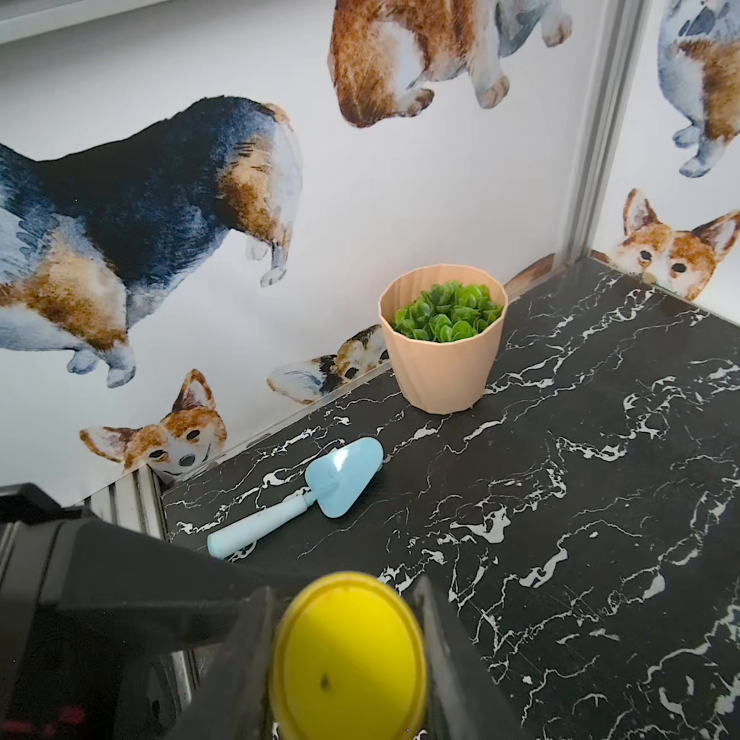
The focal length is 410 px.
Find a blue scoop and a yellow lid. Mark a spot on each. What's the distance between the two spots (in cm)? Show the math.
Blue scoop: at (339, 473), depth ≈ 44.3 cm
Yellow lid: at (347, 661), depth ≈ 8.0 cm
Gap across the image ≈ 4.9 cm
Depth gap = 44.3 − 8.0 = 36.3 cm
Straight-line distance = √(gap across the image² + depth gap²) = √(4.9² + 36.3²) = 36.6 cm
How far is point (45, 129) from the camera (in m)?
0.31
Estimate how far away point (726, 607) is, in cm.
32.1
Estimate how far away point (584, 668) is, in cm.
31.2
